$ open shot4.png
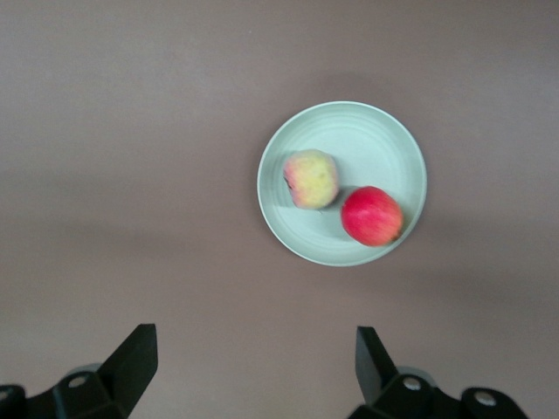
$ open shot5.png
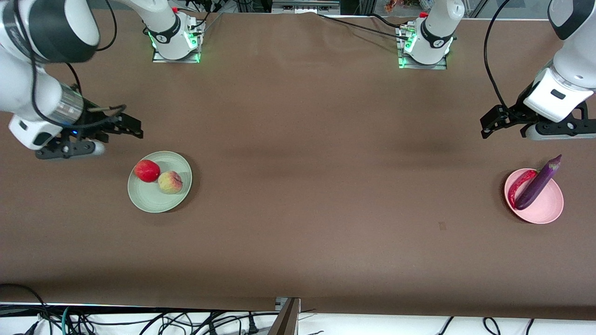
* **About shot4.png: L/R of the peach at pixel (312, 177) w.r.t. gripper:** right
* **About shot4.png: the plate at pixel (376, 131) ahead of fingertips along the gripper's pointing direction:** 305 mm
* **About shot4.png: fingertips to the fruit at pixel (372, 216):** 123 mm to the right, 24 mm up, 249 mm forward
